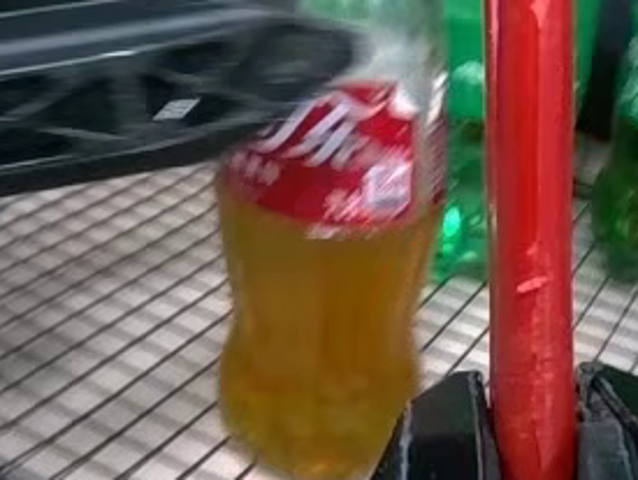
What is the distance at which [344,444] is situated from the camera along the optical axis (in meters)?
0.241

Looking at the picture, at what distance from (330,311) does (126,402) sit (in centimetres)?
8.0

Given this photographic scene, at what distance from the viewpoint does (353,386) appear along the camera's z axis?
9.19 inches

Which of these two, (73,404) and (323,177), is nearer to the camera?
(323,177)

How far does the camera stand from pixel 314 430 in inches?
9.41

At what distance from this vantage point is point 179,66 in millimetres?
155

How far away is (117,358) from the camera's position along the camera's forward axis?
28.8 centimetres

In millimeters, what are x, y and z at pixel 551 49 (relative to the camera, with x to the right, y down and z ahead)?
(19, -16, 76)

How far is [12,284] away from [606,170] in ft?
0.712

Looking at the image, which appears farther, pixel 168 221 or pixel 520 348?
pixel 168 221

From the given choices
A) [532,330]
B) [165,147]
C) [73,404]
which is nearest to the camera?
[532,330]

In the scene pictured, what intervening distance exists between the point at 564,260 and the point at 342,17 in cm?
13.2

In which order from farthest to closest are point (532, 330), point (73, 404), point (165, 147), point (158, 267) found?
1. point (158, 267)
2. point (73, 404)
3. point (165, 147)
4. point (532, 330)

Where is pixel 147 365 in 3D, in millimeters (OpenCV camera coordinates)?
(-52, 38, 286)

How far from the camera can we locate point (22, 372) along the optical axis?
0.917ft

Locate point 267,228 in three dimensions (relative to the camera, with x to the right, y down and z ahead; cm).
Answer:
(-1.1, -0.2, 21.6)

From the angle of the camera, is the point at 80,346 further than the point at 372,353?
Yes

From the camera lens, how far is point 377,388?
23.5 centimetres

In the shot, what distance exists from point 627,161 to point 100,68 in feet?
0.761

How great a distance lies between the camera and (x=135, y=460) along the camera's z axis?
0.250 m

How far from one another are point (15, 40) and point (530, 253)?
3.96 inches

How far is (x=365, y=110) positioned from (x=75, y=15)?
6.8cm

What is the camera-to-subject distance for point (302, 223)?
0.213m
